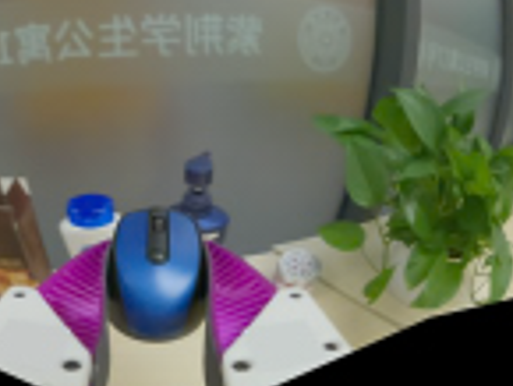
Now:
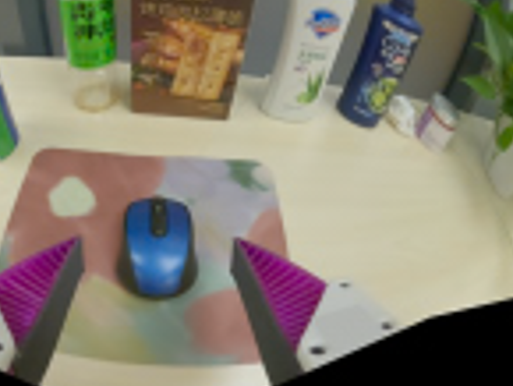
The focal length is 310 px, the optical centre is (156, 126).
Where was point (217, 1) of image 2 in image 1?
[0, 254]
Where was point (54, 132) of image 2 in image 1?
out of view
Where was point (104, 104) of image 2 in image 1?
out of view
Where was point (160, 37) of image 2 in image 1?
out of view
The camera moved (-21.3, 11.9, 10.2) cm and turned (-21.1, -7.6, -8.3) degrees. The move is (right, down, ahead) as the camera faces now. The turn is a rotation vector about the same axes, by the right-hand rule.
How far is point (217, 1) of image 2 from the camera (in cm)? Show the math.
In image 1: (0, 254)
Lens distortion: too large to triangulate
Depth ≈ 27.1 cm
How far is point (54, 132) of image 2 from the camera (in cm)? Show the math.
In image 1: out of view, so can't triangulate
Depth ≈ 35.1 cm
